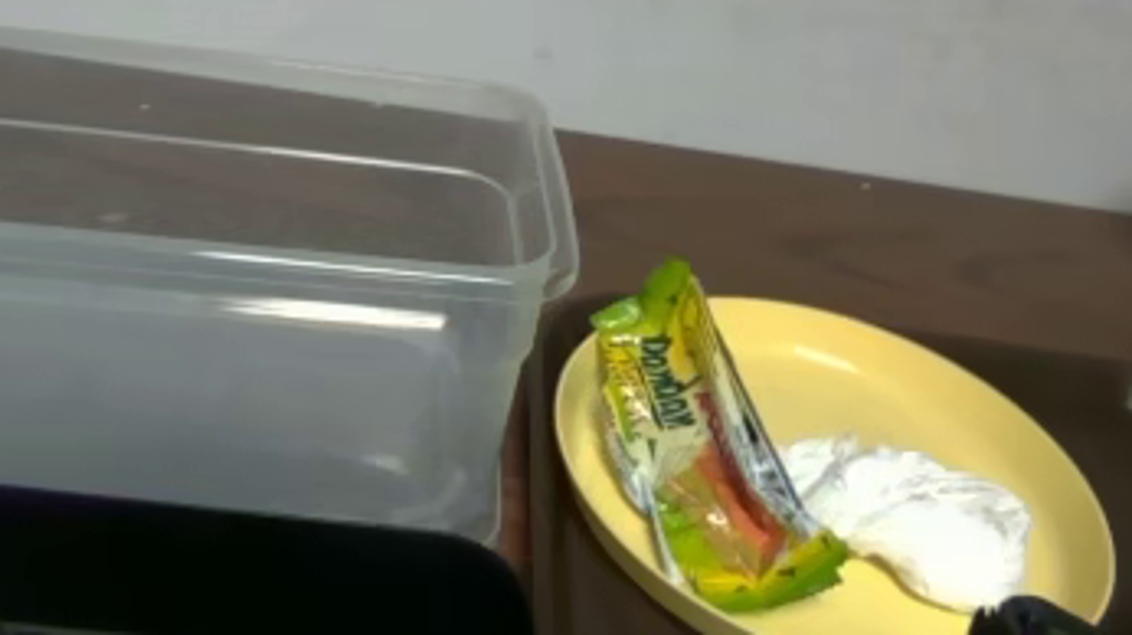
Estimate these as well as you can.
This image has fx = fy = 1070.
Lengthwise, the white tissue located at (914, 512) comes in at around 7.5 cm.
